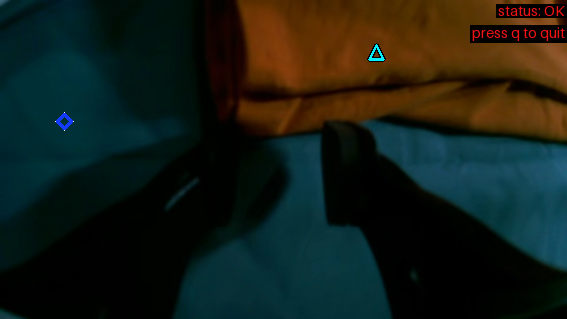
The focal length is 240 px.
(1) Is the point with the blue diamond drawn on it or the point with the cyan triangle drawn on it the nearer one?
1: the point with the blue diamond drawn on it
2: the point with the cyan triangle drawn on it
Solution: 1: the point with the blue diamond drawn on it
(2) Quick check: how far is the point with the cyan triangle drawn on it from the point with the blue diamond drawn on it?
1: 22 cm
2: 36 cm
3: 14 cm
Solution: 3: 14 cm
